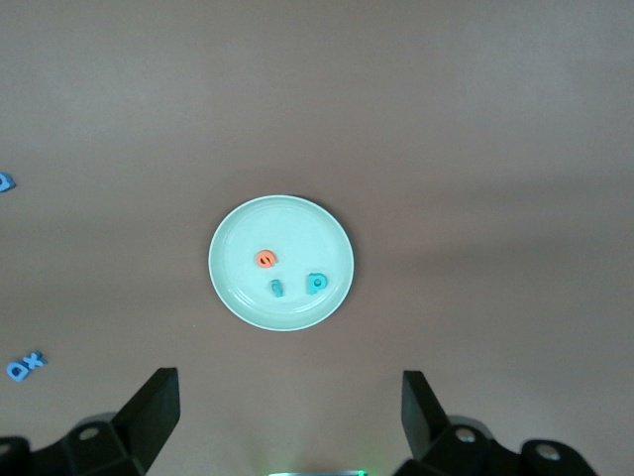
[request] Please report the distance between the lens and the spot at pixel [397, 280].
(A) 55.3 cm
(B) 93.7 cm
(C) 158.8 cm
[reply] A
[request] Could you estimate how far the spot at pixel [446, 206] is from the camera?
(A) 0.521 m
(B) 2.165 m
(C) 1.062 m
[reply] A
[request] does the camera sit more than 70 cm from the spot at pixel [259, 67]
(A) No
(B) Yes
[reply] A
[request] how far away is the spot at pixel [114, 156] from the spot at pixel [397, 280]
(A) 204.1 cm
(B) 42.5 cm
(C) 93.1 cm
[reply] B
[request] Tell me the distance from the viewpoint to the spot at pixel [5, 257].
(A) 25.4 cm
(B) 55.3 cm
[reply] B
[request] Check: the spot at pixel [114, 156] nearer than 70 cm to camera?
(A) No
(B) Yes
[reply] B
